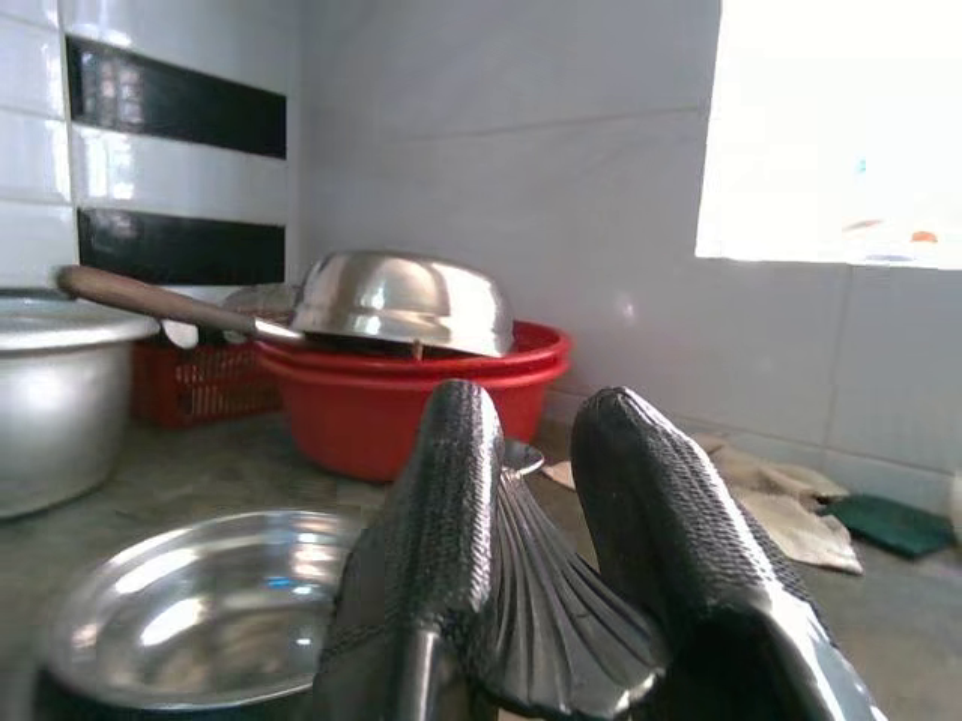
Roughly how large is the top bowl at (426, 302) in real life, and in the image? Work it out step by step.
Physical size ~ 17.7 cm
Edge pixels: (304, 286), (510, 313)
Size in the image = sqrt((510 - 304)**2 + (313 - 286)**2) = 208 px
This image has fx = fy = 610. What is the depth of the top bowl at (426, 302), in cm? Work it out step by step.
Depth = focal length * physical size / size in the image = 610 * 17.7 / 208 = 51.9 cm
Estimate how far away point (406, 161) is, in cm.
81.7
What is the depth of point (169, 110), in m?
0.784
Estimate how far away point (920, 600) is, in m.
0.361
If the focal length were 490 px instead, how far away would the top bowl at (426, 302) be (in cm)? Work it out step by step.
Depth = focal length * physical size / size in the image = 490 * 17.7 / 208 = 41.7 cm
